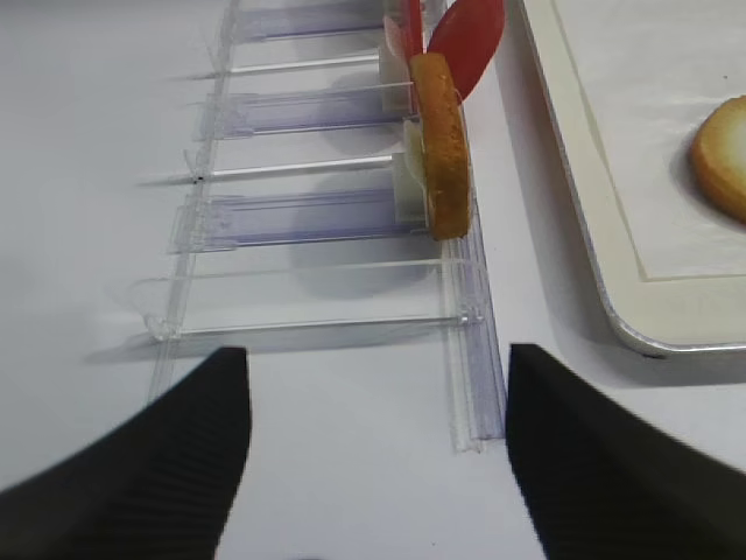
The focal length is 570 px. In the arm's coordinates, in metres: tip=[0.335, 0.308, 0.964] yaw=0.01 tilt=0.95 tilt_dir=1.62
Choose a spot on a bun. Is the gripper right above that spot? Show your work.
Bun: at (447, 152)
Spot straight below the gripper: (399, 523)
Error right in the picture ≈ 0.030 m
Error up in the picture ≈ 0.143 m
Picture right, in the arm's axes = (cos(yaw), sin(yaw)) = (cos(0.01), sin(0.01)) = (1.000, 0.010)
Picture up, in the arm's axes = (-sin(yaw), cos(yaw)) = (-0.010, 1.000)
Move = error right × picture right + error up × picture up = 0.030 × (1.000, 0.010) + 0.143 × (-0.010, 1.000) = (0.029, 0.143) m
Goal = tip + move = (0.335, 0.308) + (0.029, 0.143) = (0.364, 0.451) m
Length of the move = √(0.029² + 0.143²) = 0.146 m
Lined up (within 0.02 m)? 0.146 ≥ 0.02, so no
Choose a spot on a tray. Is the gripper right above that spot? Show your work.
Tray: at (684, 315)
Spot straight below the gripper: (399, 523)
Error right in the picture ≈ 0.161 m
Error up in the picture ≈ 0.100 m
Picture right, in the arm's axes = (cos(yaw), sin(yaw)) = (cos(0.01), sin(0.01)) = (1.000, 0.010)
Picture up, in the arm's axes = (-sin(yaw), cos(yaw)) = (-0.010, 1.000)
Move = error right × picture right + error up × picture up = 0.161 × (1.000, 0.010) + 0.100 × (-0.010, 1.000) = (0.160, 0.102) m
Goal = tip + move = (0.335, 0.308) + (0.160, 0.102) = (0.495, 0.410) m
Length of the move = √(0.160² + 0.102²) = 0.190 m
Lined up (within 0.02 m)? 0.190 ≥ 0.02, so no
